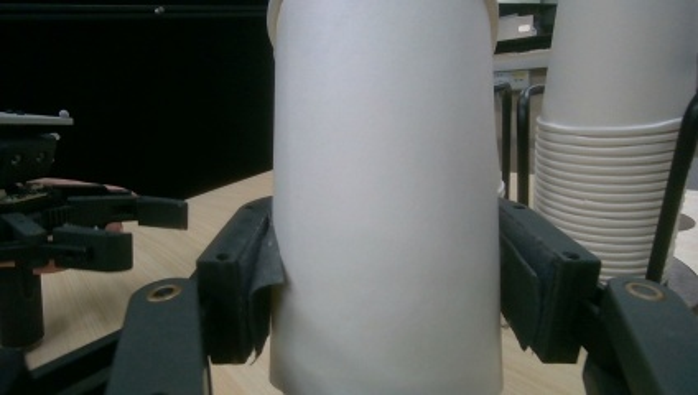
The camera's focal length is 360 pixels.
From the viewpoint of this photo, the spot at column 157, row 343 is 2 inches away.
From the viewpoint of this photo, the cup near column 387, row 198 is 3 inches away.
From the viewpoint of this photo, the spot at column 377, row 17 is 3 inches away.
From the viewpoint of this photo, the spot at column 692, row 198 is 13 inches away.
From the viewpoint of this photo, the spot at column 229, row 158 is 53 inches away.
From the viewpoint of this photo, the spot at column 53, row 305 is 12 inches away.
